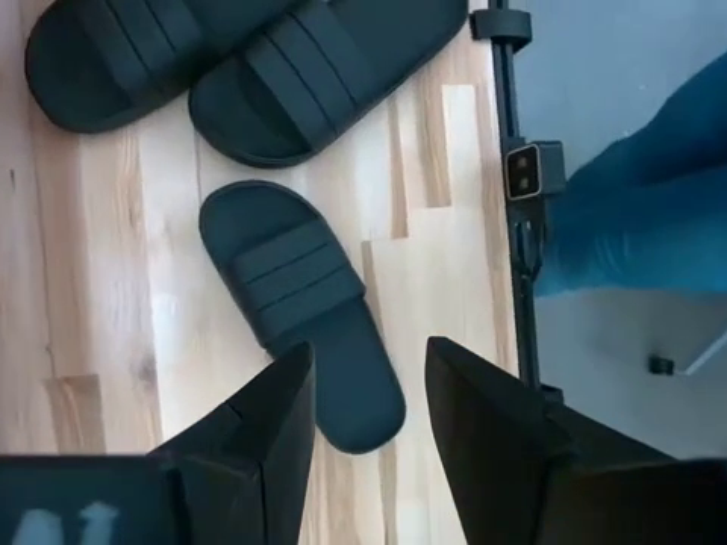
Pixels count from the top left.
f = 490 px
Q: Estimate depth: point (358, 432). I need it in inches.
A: approximately 15.3 inches
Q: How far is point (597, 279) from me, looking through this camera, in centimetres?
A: approximately 93.9 centimetres
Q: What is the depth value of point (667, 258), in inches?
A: approximately 30.6 inches
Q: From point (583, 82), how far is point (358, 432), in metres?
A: approximately 1.506 metres
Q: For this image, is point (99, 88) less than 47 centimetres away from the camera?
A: yes
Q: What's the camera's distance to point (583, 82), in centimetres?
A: approximately 153.7 centimetres
